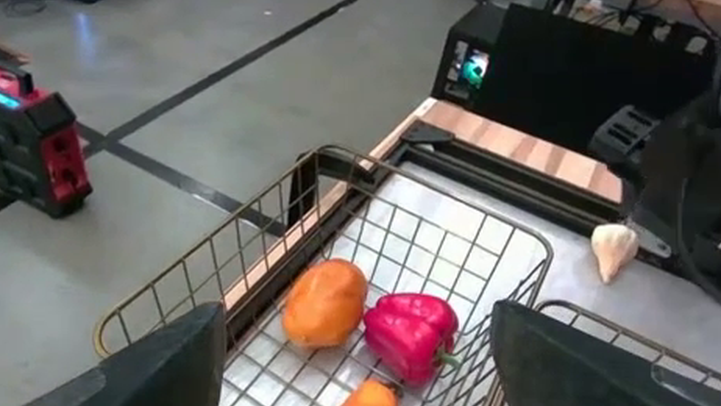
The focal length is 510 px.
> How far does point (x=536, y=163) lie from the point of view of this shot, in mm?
About 727 mm.
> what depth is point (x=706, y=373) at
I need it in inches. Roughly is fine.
About 18 in.
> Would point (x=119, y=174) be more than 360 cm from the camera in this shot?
Nope.
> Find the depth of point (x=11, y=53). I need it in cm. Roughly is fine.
About 235 cm.
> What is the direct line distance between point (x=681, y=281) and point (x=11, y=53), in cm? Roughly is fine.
About 282 cm.
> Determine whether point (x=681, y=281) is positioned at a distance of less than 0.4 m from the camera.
Nope.
